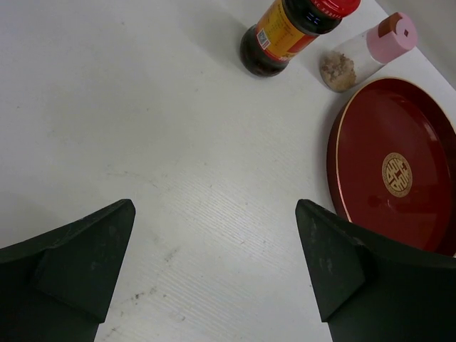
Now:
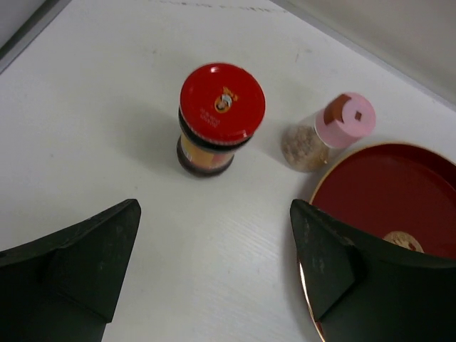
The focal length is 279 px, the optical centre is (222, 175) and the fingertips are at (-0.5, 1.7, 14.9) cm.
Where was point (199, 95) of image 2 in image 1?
out of view
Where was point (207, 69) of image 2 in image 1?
out of view
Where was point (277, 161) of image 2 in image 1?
[315, 78]
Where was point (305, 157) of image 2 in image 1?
[338, 77]
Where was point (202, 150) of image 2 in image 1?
[296, 29]
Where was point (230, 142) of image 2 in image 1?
[340, 15]
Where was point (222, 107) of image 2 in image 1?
out of view
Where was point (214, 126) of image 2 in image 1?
out of view
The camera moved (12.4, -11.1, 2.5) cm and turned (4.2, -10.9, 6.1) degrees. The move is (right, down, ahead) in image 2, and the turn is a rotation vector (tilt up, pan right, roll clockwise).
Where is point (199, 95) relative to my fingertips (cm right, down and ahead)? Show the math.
Same point in image 1: out of view, so can't triangulate
Depth ~ 20.5 cm
Right of the camera = (x - centre x) * depth / focal length = (199 - 222) * 20.5 / 279 = -1.7 cm
Down from the camera = (y - centre y) * depth / focal length = (95 - 175) * 20.5 / 279 = -5.9 cm
From the fingertips = (right, down, depth) - fingertips = (-1.7, -5.9, 20.5) - (-0.5, 1.7, 14.9) = (-1.2, -7.6, 5.6) cm
Would closing now pinch that exact spot? no
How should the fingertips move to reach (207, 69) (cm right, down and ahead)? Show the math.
Same point in image 1: out of view, so can't triangulate
Depth ~ 21.0 cm
Right of the camera = (x - centre x) * depth / focal length = (207 - 222) * 21.0 / 279 = -1.1 cm
Down from the camera = (y - centre y) * depth / focal length = (69 - 175) * 21.0 / 279 = -8.0 cm
From the fingertips = (right, down, depth) - fingertips = (-1.1, -8.0, 21.0) - (-0.5, 1.7, 14.9) = (-0.6, -9.7, 6.1) cm
Would closing now pinch that exact spot? no
